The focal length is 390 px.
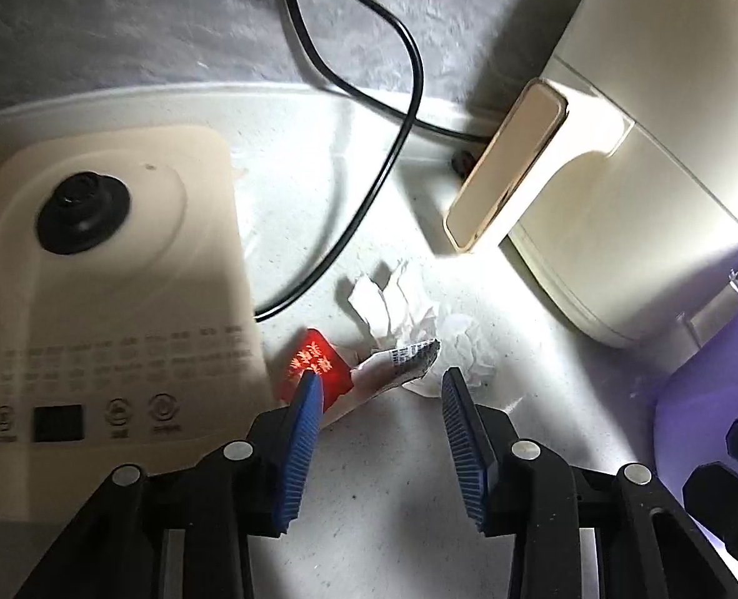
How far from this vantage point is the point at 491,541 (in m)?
0.145

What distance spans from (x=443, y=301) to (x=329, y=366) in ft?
0.309

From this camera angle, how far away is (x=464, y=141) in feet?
1.012

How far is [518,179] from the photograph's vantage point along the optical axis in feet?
0.592

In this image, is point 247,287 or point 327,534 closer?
point 327,534

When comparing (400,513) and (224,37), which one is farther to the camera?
(224,37)

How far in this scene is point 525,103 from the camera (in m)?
0.166

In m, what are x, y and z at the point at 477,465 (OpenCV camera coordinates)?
(0.023, 0.036, 0.075)

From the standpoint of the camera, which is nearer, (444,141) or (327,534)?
(327,534)

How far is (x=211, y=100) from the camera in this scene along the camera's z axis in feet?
0.706

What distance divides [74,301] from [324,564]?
14.8 cm

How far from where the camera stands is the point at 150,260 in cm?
15.2

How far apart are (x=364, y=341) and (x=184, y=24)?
0.221 meters

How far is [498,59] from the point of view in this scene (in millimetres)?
263

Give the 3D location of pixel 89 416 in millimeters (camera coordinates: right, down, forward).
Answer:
(-100, 43, 106)

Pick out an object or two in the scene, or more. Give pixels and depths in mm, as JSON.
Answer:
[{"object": "crumpled tissue", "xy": [412, 314], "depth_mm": 203}, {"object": "counter", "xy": [380, 539], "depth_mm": 136}, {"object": "air fryer", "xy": [662, 133], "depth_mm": 144}]

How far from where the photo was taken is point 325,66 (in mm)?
221

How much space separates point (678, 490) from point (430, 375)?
182mm
